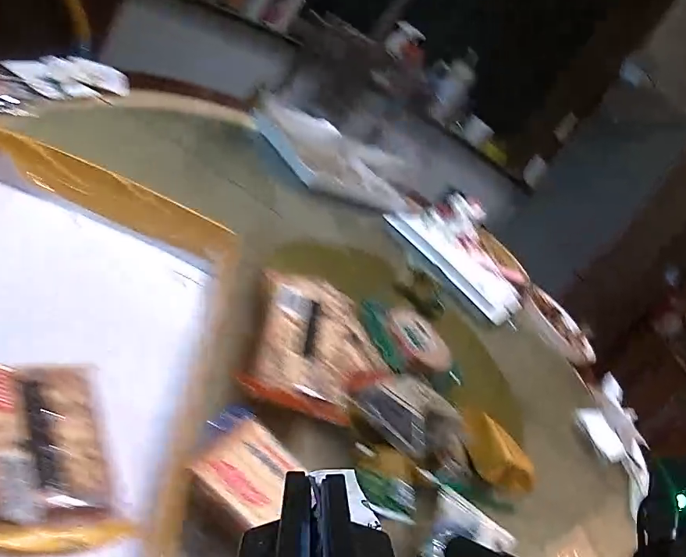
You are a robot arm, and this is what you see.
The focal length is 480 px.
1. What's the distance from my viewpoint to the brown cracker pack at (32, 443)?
about 15.9 cm
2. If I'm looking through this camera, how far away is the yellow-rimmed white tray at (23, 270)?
about 25.2 cm
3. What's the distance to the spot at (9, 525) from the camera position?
about 13.2 cm
